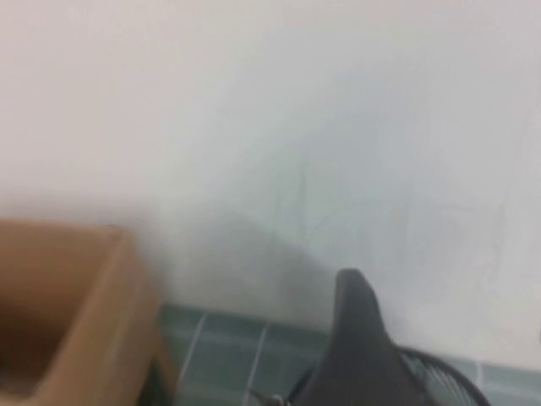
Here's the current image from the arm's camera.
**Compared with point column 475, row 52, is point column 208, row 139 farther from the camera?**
yep

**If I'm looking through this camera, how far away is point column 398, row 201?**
Depth: 29.5 cm.

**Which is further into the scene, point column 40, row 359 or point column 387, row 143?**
That would be point column 40, row 359.

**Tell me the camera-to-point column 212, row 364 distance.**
Its depth is about 38.0 cm.

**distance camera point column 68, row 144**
Somewhere near 33.6 cm.

